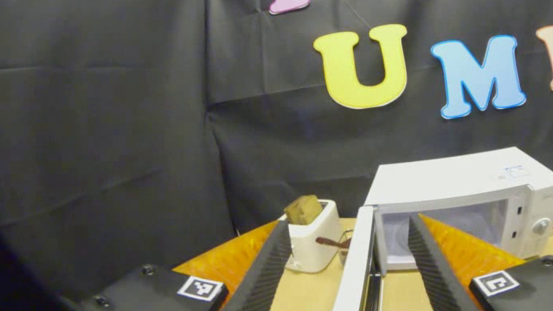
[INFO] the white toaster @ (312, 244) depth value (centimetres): 61.7
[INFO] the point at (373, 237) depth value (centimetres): 43.9
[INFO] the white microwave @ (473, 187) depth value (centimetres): 40.7
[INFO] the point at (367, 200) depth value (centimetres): 51.6
